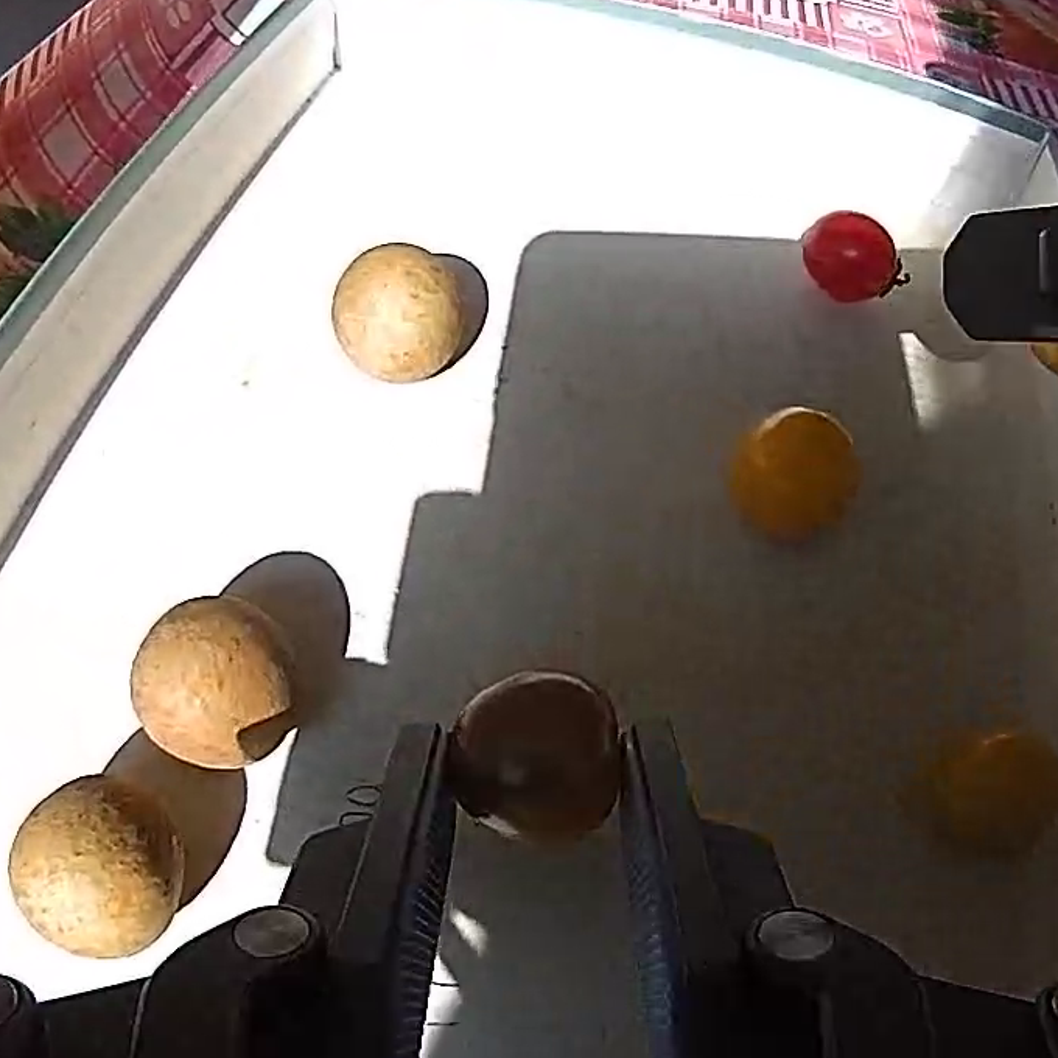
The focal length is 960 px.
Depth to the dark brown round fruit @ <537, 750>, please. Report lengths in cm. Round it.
That's 11 centimetres.
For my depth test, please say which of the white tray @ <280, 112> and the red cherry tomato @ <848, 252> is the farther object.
Probably the white tray.
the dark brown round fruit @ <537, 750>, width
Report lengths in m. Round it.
My estimate is 0.02 metres.
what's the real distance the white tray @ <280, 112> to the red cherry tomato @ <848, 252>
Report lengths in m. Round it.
My estimate is 0.15 metres.
